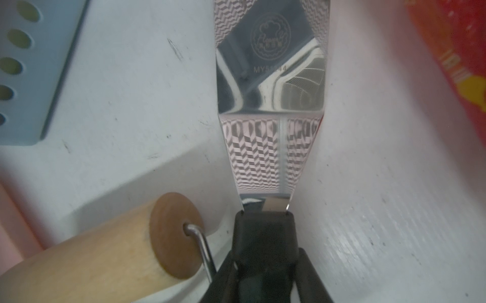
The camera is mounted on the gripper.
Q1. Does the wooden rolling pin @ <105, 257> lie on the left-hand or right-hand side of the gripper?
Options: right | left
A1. left

